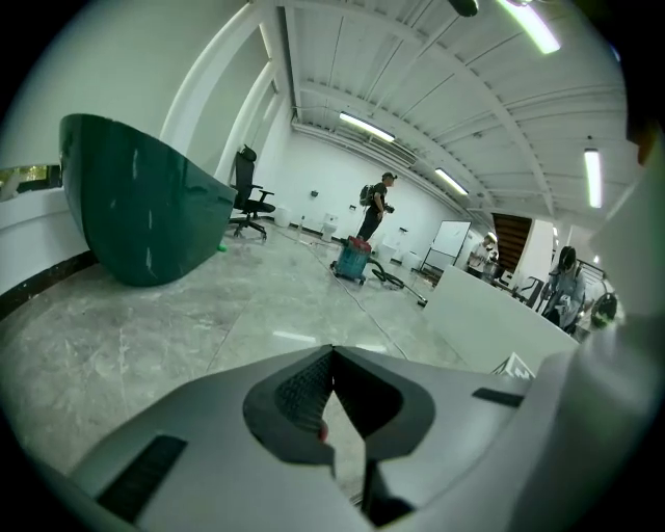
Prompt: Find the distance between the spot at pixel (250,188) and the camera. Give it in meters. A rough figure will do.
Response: 1.73 meters from the camera.

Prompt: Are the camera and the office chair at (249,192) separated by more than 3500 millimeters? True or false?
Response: false

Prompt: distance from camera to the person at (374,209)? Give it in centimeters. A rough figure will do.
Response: The depth is 265 centimeters.

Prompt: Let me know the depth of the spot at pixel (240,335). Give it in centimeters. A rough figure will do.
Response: I'd say 58 centimeters.

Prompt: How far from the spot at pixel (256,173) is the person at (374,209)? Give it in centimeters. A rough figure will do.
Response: Best guess: 231 centimeters.

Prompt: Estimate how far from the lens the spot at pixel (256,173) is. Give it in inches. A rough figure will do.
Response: 99 inches or so.

